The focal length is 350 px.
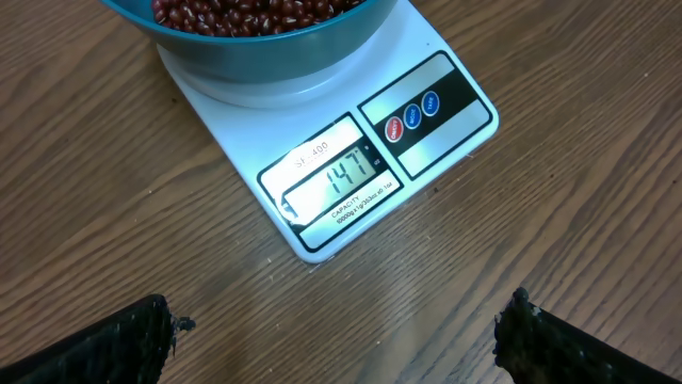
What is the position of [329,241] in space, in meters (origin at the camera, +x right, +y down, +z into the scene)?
(-0.007, 0.027, 0.197)

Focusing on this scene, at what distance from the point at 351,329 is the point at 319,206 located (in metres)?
0.074

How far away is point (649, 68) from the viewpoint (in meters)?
0.241

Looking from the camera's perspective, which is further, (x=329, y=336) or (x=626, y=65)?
(x=626, y=65)

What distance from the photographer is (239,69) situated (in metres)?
0.155

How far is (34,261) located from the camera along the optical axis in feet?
0.677

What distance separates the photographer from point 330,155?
20.4 cm

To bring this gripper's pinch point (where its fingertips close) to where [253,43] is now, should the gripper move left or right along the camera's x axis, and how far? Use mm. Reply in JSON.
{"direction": "left", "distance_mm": 32}

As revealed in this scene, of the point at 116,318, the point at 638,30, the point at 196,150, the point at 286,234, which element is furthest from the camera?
the point at 638,30

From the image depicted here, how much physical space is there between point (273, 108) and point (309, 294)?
0.112 meters

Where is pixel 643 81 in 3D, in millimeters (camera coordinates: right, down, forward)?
(210, -78, 239)

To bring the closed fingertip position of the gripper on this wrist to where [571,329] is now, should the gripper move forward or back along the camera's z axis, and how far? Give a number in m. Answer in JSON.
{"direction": "back", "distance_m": 0.022}

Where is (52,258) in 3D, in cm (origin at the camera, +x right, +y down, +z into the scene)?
(-17.5, 3.9, 20.7)

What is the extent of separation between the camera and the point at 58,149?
8.72 inches

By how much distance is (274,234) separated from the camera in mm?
213

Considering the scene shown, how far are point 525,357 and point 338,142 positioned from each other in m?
0.147

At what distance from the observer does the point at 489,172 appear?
224 mm

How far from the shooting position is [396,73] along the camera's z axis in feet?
0.699

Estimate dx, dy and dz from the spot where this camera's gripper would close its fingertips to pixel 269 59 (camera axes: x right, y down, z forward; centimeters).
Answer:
(-3.0, -9.0, 4.9)

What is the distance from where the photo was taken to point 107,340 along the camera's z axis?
0.072 meters

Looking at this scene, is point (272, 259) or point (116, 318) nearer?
point (116, 318)

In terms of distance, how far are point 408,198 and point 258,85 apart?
10.6cm

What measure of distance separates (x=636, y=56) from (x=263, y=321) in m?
0.311

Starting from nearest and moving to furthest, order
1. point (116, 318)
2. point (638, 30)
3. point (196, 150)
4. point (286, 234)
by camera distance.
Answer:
point (116, 318) → point (286, 234) → point (196, 150) → point (638, 30)

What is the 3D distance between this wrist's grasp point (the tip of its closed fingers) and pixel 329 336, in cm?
11.7

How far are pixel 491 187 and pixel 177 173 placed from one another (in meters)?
0.201

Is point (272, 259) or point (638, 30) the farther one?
point (638, 30)
